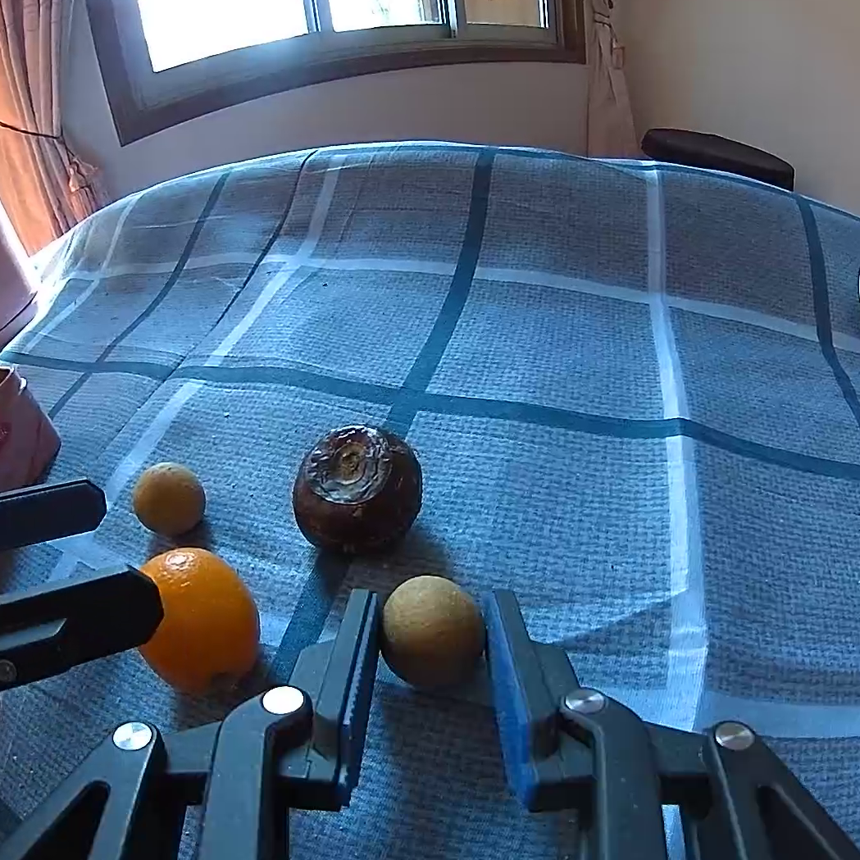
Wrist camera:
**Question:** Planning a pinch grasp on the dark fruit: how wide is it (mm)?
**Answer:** 39 millimeters.

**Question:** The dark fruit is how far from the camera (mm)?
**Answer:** 142 millimeters.

